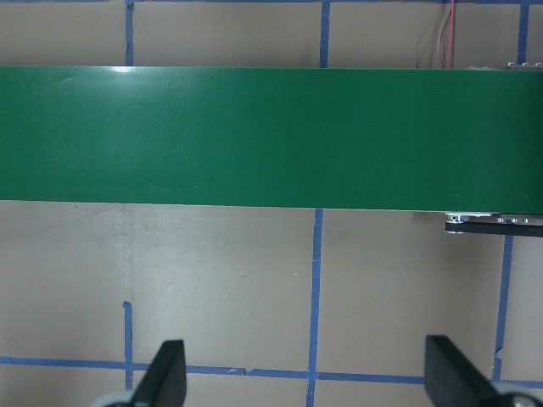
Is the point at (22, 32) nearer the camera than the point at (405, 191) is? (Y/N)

N.

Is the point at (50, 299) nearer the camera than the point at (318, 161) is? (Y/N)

N.

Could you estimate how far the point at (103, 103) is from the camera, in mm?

Approximately 426 millimetres.

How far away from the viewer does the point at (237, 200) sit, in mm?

Approximately 427 millimetres.

